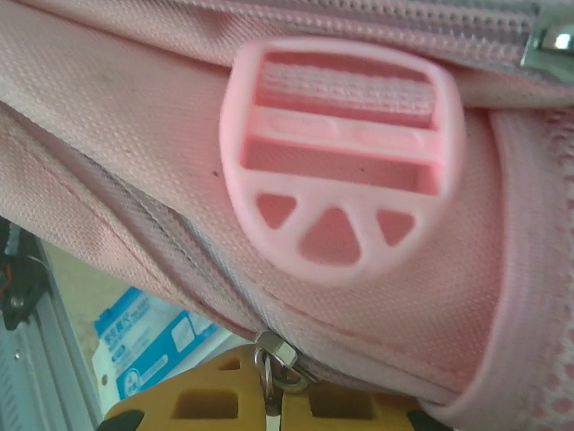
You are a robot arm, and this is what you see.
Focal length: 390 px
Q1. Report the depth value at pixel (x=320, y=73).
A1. 2.5 inches

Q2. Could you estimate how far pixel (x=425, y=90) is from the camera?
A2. 2.4 inches

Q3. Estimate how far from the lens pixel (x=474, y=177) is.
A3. 2.5 inches

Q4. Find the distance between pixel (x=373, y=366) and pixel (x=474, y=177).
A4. 1.3 inches

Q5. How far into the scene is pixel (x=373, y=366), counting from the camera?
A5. 2.4 inches

